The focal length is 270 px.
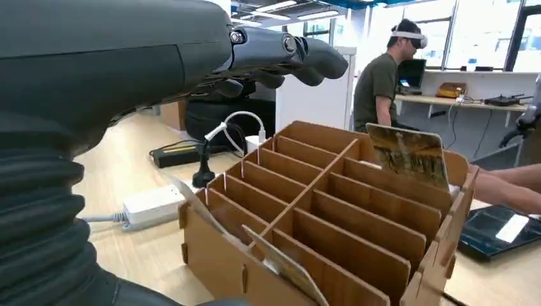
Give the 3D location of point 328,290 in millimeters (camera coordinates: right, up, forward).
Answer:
(35, -90, 180)

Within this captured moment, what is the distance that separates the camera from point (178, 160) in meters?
0.58

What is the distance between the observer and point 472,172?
209mm

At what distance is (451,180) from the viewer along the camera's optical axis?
0.22 meters

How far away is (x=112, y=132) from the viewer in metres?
0.87

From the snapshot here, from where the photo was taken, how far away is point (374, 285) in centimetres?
18.2

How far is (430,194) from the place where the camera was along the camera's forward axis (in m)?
0.20

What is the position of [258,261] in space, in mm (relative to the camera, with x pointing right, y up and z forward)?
(-12, -77, 196)

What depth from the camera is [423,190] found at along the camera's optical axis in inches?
8.22

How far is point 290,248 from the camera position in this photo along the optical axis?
198 millimetres

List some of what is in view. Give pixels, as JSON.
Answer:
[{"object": "printed card", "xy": [408, 153]}, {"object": "box", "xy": [332, 210]}]
